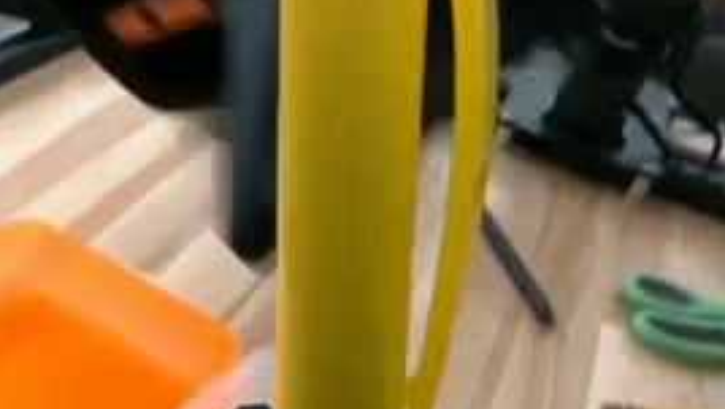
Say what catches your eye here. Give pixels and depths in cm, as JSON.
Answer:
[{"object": "yellow pen", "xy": [342, 169], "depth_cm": 7.1}]

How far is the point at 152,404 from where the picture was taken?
0.359m

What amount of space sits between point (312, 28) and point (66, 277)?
0.360 m

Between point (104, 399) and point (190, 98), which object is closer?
point (190, 98)

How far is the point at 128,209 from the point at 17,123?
0.112m

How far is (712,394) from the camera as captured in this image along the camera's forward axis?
48.7 centimetres

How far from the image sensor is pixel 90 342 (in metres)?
0.382

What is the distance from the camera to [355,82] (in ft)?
0.229

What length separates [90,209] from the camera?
48.1 cm

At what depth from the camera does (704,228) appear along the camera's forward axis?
0.672 m

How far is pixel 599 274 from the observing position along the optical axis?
0.569 meters

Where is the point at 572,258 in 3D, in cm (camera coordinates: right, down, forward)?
(13.2, 3.6, 57.8)

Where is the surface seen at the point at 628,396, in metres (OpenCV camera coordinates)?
(0.137, 0.100, 0.464)

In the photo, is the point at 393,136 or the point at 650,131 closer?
the point at 393,136

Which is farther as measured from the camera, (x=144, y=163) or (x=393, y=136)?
(x=144, y=163)

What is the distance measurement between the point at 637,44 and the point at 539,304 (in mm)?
254

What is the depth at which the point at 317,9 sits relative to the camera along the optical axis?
0.069 m

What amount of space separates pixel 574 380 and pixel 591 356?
2.7 centimetres
